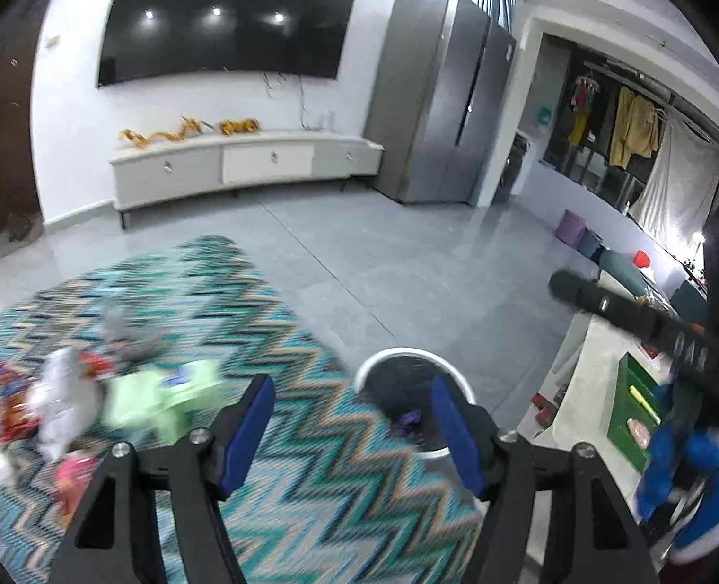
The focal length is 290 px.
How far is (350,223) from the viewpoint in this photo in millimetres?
1671

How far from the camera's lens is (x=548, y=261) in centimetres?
205.5

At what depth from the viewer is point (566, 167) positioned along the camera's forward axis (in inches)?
110.34

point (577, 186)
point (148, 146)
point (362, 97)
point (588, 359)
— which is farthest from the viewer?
point (577, 186)

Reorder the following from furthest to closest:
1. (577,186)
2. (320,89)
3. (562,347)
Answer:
(577,186) > (320,89) > (562,347)

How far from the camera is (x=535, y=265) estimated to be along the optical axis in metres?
1.888

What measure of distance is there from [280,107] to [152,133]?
856 mm

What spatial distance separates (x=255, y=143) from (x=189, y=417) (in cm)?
164.3

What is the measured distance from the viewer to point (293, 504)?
0.561 ft

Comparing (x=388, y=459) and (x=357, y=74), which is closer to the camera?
(x=388, y=459)

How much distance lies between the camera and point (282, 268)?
3.901ft

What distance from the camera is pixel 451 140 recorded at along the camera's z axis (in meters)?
1.937

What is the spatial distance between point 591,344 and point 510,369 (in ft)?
1.704

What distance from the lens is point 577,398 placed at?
374mm

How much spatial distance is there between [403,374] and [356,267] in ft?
2.465

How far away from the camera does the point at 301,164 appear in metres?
1.723

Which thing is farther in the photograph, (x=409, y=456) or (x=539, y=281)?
(x=539, y=281)

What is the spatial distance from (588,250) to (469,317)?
260.4 centimetres

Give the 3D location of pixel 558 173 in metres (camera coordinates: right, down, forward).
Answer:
(2.539, -1.528, 2.844)

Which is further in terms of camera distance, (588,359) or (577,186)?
(577,186)

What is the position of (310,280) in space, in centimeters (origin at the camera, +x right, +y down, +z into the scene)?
(-20.0, -4.6, 116.4)

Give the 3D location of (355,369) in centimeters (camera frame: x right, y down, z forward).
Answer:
(-1.3, 23.6, 86.6)

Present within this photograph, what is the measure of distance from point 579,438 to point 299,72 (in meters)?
2.155
